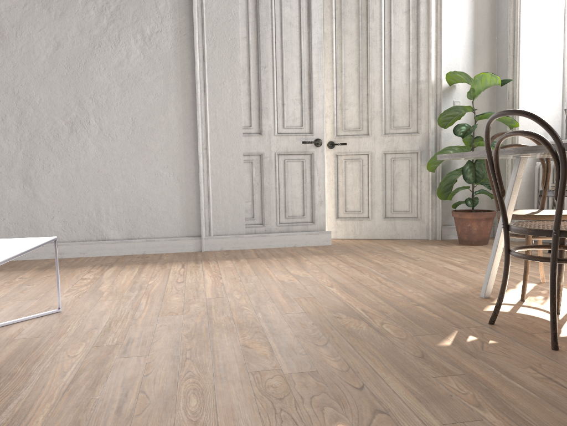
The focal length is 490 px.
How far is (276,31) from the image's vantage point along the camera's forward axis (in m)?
4.57

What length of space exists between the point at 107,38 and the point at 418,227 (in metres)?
3.43

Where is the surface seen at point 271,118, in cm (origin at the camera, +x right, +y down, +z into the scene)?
(-11, -92, 461)

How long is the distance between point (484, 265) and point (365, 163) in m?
1.88

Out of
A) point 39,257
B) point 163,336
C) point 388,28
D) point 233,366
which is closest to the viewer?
point 233,366

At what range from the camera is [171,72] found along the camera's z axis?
440cm

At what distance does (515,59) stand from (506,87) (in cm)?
27

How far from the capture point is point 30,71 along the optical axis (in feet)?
13.7

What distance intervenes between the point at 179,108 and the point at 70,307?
2.31 meters

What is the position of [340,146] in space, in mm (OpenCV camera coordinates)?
(595, -730, 5094)

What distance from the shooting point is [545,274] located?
10.6 ft

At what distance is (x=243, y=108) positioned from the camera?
4.57 meters

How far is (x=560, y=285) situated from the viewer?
2272 millimetres

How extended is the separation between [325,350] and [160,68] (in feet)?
10.9

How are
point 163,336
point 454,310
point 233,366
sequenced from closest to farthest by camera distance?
point 233,366
point 163,336
point 454,310

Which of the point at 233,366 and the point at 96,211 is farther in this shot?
the point at 96,211

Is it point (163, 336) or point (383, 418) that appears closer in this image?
point (383, 418)

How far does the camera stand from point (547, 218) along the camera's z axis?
2512mm

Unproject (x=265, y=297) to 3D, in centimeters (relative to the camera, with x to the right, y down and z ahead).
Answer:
(-10, 45, 278)

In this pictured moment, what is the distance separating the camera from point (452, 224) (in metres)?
5.00

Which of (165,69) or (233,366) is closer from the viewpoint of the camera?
(233,366)

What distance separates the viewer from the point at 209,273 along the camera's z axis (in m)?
3.51

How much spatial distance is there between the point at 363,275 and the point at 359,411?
1.91 meters
